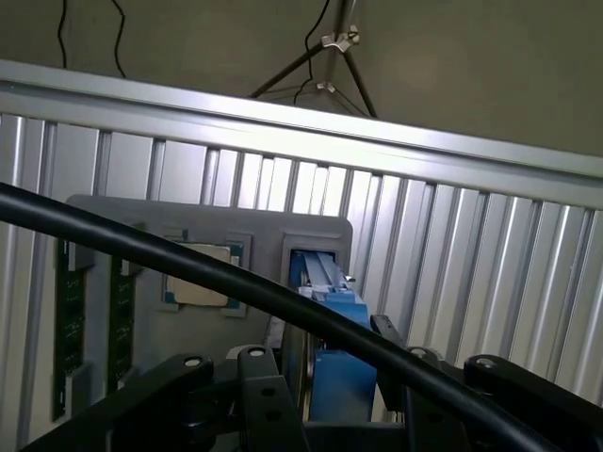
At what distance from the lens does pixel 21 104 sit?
262 millimetres

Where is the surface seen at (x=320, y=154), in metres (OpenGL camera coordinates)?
(0.014, 0.054, -0.268)

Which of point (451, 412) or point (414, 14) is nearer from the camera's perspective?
point (451, 412)

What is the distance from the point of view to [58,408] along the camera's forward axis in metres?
0.249

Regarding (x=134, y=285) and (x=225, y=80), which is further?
(x=225, y=80)

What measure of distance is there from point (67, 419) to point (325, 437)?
0.256 m

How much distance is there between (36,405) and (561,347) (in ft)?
1.332

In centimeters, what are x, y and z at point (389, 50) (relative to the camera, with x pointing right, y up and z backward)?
(26.8, 54.6, -111.7)

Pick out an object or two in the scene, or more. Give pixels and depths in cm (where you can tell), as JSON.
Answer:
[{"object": "black cable", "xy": [188, 259]}, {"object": "disk", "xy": [343, 384], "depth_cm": 11.1}]

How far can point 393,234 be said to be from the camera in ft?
0.897

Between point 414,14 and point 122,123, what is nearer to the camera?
point 122,123

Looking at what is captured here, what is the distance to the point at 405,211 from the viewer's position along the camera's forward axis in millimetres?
272

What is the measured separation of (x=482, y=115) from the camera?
3.708ft

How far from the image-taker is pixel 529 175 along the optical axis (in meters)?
0.272

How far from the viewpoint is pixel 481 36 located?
1.123 m

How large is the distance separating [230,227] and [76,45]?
1150mm

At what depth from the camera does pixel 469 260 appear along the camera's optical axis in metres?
0.276

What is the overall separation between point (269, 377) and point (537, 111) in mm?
1339
